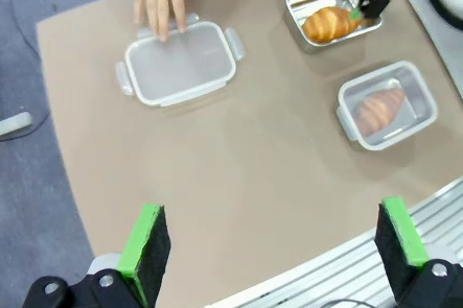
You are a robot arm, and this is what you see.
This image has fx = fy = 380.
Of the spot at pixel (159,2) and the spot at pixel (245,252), the spot at pixel (159,2) is higher.
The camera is 0.64 metres above the work surface.
